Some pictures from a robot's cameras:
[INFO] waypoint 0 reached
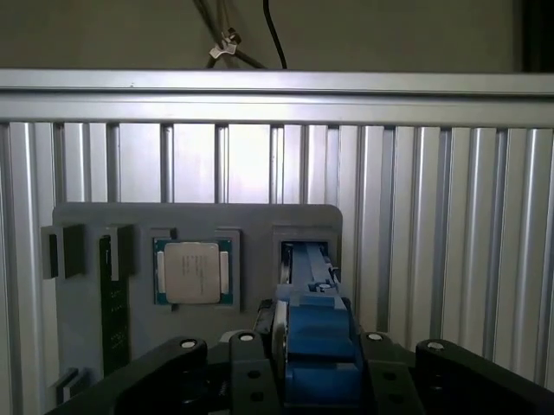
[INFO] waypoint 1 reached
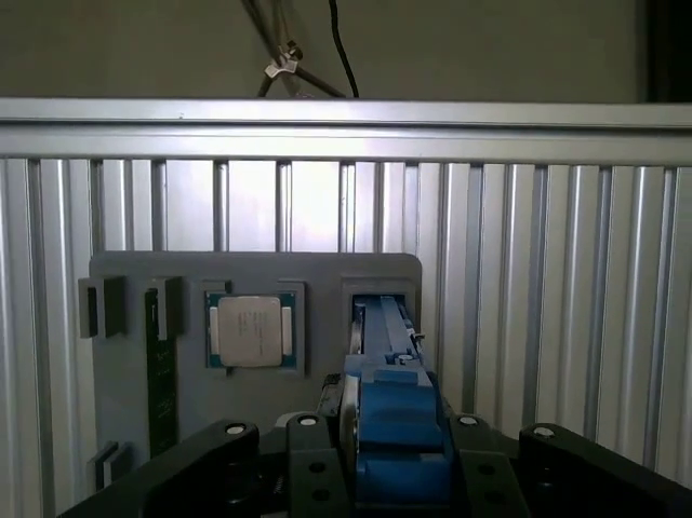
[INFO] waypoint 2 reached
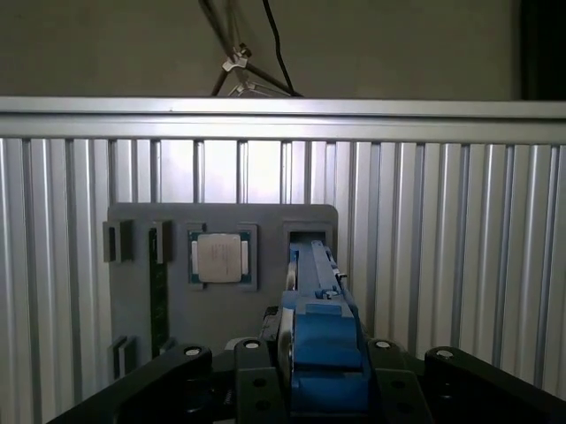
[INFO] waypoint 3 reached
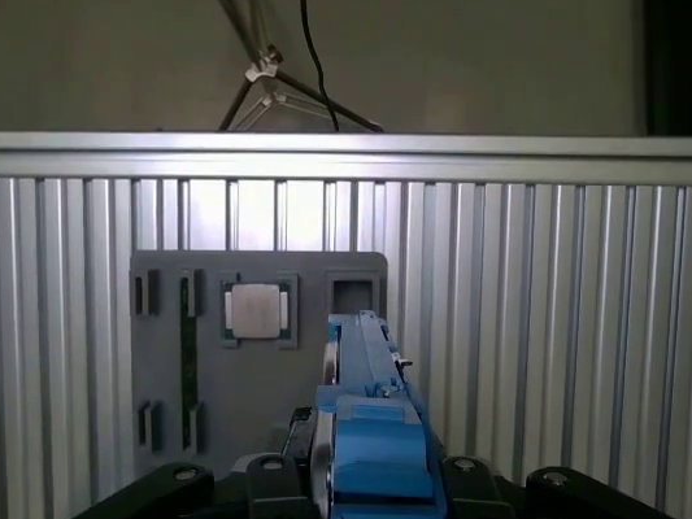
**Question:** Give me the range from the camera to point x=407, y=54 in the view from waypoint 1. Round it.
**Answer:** 1.00 m

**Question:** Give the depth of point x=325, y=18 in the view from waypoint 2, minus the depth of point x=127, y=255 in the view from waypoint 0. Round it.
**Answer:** 0.81 m

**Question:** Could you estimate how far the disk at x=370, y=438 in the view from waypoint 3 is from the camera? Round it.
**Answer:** 0.10 m

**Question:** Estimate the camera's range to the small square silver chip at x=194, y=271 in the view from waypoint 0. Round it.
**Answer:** 0.22 m

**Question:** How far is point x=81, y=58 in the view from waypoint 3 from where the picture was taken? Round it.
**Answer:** 1.16 m

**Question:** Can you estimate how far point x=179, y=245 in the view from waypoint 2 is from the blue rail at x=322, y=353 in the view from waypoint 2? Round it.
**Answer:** 0.23 m

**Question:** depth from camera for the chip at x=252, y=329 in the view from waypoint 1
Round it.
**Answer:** 0.25 m

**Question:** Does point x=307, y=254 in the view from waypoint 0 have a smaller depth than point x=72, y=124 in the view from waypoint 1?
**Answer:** yes

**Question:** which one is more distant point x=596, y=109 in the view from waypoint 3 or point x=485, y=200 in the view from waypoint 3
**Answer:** point x=596, y=109 in the view from waypoint 3

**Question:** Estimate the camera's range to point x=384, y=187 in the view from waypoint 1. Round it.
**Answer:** 0.26 m

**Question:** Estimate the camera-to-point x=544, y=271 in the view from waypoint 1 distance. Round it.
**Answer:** 0.26 m

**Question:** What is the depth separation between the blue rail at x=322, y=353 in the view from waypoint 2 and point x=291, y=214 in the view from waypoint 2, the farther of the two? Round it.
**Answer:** 0.21 m

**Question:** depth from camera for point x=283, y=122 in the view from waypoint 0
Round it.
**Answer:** 0.24 m

